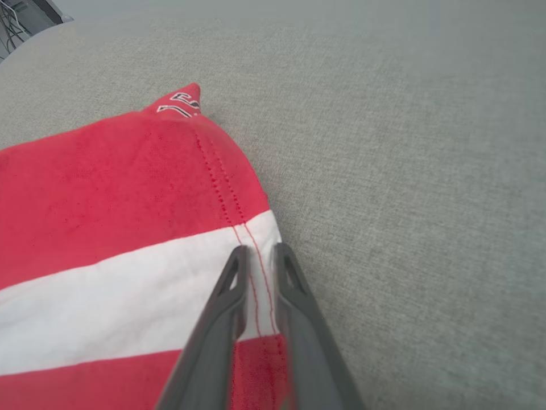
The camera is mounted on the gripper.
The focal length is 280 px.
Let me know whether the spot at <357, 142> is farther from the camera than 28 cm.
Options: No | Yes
No
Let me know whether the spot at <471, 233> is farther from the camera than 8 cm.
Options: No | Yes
Yes
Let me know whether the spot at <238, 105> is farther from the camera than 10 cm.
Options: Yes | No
Yes
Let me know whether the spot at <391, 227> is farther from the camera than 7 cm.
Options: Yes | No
Yes
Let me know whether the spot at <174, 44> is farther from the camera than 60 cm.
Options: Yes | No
No
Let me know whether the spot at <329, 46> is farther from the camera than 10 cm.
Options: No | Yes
Yes
